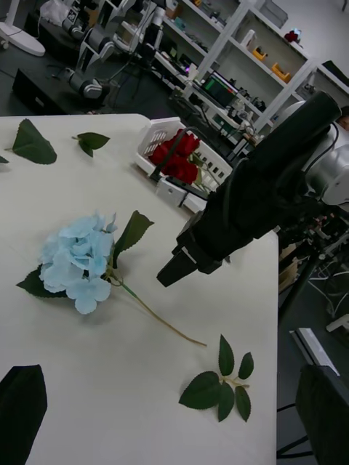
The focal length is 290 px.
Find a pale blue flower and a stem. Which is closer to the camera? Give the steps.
Pale blue flower: pixel (85, 294), depth: about 34.3 cm
Stem: pixel (126, 288), depth: about 44.3 cm
Compare the depths: 34.3 < 44.3
Closer: pale blue flower
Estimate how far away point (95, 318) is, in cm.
37.7
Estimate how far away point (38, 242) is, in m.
0.408
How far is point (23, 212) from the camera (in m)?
0.429
